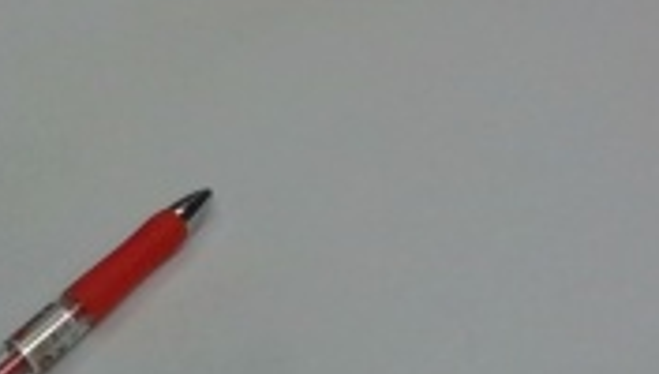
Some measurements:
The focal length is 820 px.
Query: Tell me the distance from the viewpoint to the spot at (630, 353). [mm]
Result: Roughly 209mm.
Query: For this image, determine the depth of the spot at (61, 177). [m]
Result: About 0.255m from the camera.
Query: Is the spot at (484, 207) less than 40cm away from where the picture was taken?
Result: yep
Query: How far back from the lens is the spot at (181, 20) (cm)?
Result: 32.9cm or so.
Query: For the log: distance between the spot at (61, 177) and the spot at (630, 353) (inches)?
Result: Close to 6.7in.
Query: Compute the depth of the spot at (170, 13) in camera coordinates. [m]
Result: 0.333m or so.
